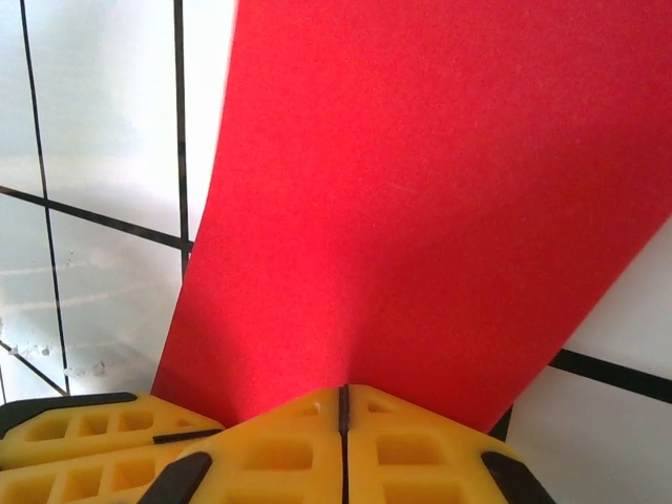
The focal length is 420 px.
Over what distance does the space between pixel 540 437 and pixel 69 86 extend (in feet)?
0.612

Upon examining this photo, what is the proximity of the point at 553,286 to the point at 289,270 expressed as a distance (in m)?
0.059

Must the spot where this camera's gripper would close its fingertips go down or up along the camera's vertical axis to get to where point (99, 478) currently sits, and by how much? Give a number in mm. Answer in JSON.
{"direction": "down", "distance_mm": 24}

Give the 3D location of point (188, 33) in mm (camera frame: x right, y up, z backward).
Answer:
(-41, 62, -113)

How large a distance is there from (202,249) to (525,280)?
0.090 m

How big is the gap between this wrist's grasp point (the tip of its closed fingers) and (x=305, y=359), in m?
0.018

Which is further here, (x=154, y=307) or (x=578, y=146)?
(x=154, y=307)

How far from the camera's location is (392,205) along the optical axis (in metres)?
0.084

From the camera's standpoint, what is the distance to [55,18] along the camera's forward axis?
0.496ft

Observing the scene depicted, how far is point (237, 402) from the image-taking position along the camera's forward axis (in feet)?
0.416

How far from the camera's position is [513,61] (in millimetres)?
67

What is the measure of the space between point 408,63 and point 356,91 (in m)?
0.012

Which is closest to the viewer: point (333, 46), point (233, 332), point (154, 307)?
point (333, 46)

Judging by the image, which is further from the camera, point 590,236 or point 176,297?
point 176,297

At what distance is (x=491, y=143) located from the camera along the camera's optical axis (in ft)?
0.234

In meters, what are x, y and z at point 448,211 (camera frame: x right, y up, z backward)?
(0.021, 0.008, -0.077)

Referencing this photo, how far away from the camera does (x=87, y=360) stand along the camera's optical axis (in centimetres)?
19.0

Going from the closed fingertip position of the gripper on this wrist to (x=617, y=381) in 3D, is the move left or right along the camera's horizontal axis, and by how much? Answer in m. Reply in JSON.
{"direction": "right", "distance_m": 0.046}

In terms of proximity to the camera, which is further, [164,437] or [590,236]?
[164,437]

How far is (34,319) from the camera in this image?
0.719 feet

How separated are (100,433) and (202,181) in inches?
3.45

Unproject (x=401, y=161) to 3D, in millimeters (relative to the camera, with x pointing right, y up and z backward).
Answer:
(13, 19, -81)

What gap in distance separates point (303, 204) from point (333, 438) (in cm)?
5.2

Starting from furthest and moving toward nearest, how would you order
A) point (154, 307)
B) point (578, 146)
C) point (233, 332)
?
point (154, 307) → point (233, 332) → point (578, 146)

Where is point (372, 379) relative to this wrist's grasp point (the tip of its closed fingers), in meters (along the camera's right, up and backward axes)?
(0.006, 0.006, -0.001)

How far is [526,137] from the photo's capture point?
0.068m

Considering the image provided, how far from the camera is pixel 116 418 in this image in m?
0.130
